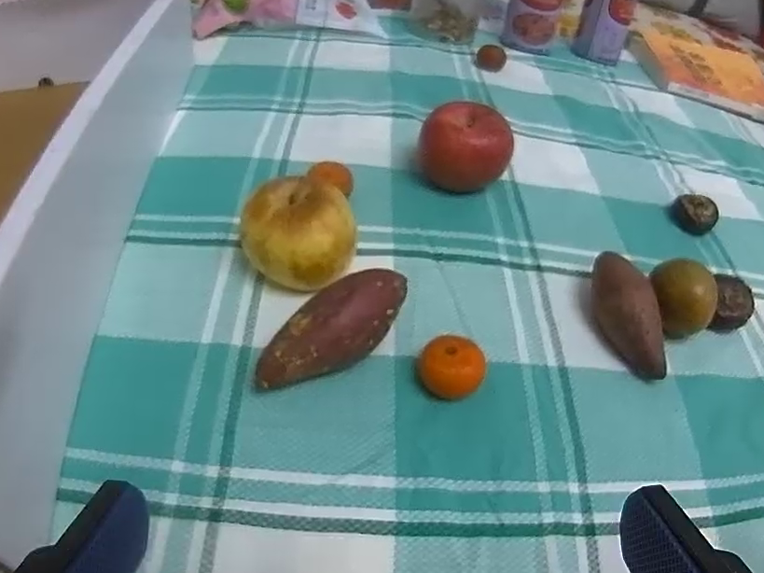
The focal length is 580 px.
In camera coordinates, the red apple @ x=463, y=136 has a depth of 38cm.
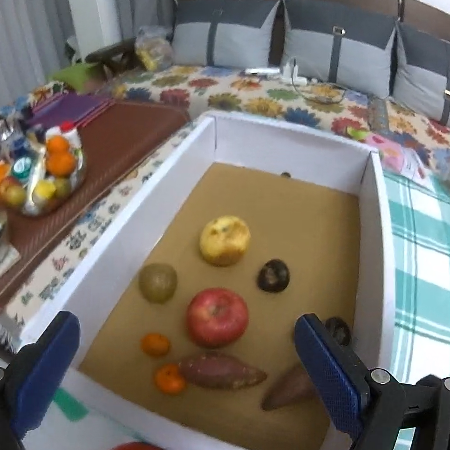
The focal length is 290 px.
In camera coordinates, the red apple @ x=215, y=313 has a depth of 29cm.
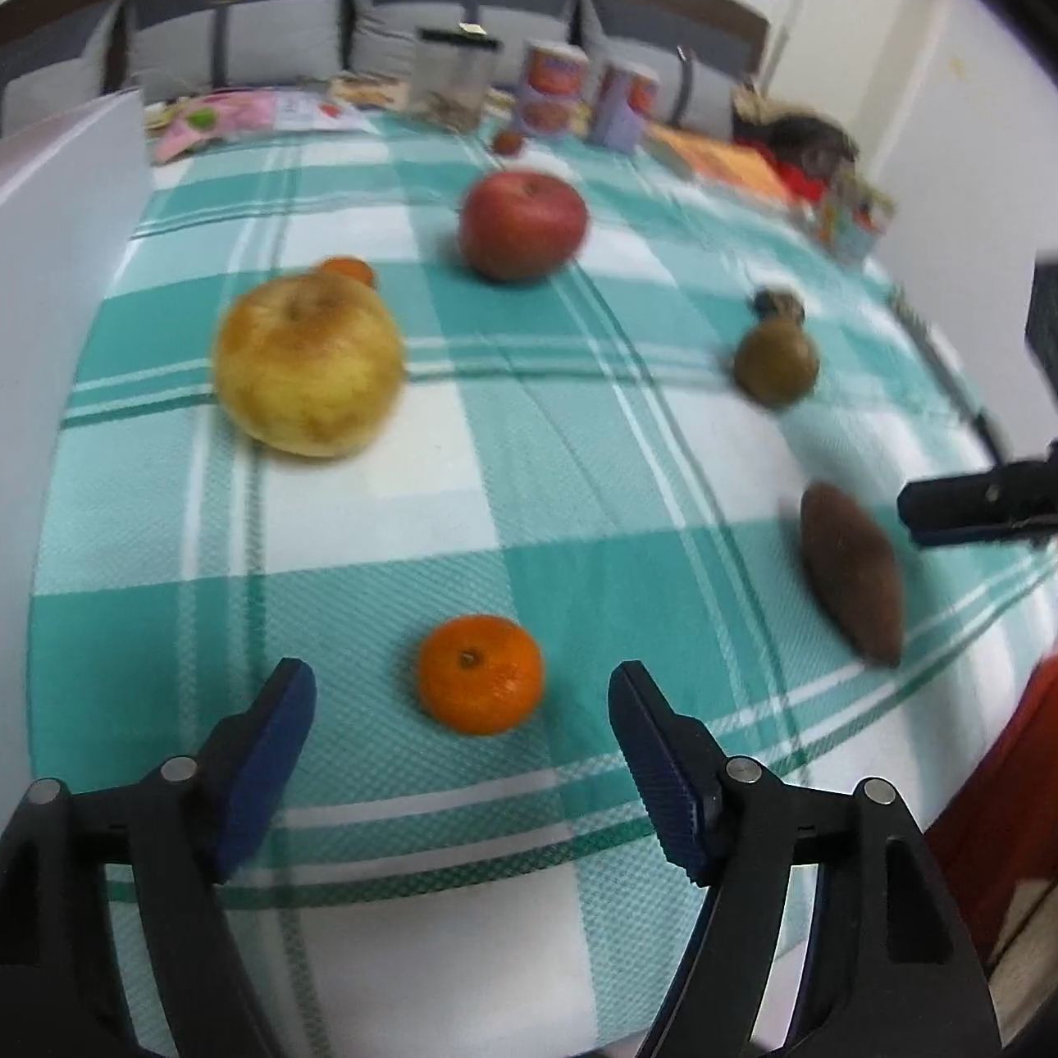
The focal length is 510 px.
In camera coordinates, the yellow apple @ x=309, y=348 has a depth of 14cm.
